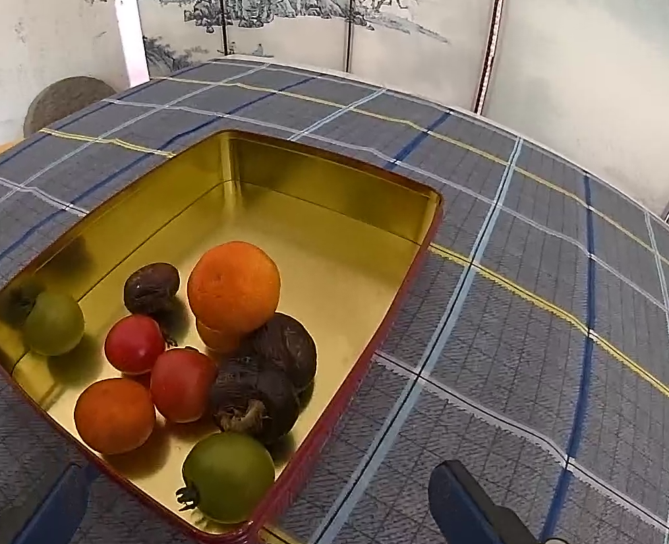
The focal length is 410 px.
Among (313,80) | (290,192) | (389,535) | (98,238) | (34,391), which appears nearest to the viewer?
(389,535)

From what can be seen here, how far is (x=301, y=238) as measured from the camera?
280 mm

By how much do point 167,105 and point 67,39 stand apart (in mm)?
1366

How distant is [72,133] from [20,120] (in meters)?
1.276

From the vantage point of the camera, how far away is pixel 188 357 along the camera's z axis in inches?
6.69

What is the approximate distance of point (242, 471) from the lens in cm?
13.2

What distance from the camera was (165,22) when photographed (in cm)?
133.4

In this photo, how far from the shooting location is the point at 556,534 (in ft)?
0.492

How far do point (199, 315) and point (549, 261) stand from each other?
0.277 meters

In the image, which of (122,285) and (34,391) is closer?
(34,391)

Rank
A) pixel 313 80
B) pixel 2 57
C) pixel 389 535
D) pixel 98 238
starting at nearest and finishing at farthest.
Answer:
pixel 389 535, pixel 98 238, pixel 313 80, pixel 2 57

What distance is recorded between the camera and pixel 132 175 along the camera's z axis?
335 millimetres

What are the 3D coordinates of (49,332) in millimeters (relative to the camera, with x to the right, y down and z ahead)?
(-146, 27, 172)

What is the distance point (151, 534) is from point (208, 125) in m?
0.403

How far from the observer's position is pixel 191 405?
16.0cm

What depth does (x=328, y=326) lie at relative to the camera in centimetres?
22.7

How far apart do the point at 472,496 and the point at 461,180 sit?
341 mm

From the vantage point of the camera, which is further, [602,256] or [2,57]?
[2,57]

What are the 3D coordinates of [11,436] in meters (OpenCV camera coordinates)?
(-0.163, 0.079, 0.146)

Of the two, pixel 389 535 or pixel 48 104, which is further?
pixel 48 104

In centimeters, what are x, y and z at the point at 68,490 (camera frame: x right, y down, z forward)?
(-6.1, 5.0, 7.0)

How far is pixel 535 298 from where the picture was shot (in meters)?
0.269

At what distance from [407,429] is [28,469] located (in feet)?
0.623
